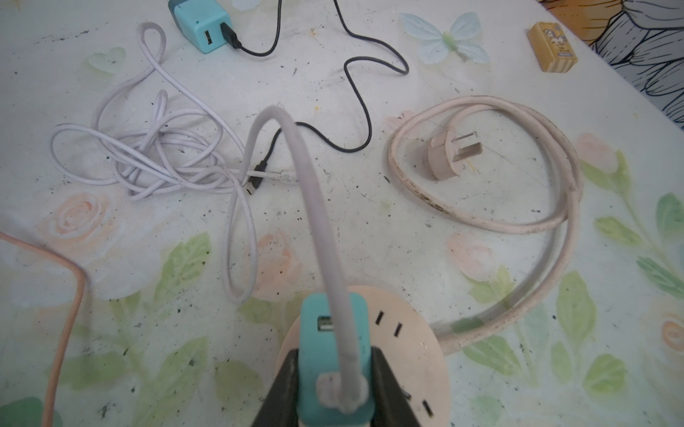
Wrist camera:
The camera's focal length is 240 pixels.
The camera sees point <549, 353> at a depth of 176 millimetres.
The scene depth at point <263, 325> is 167 millimetres.
From the look of it, point <143, 236> is 181 millimetres from the camera.
Along the camera's viewing axis, point <374, 82> is 252 millimetres out.
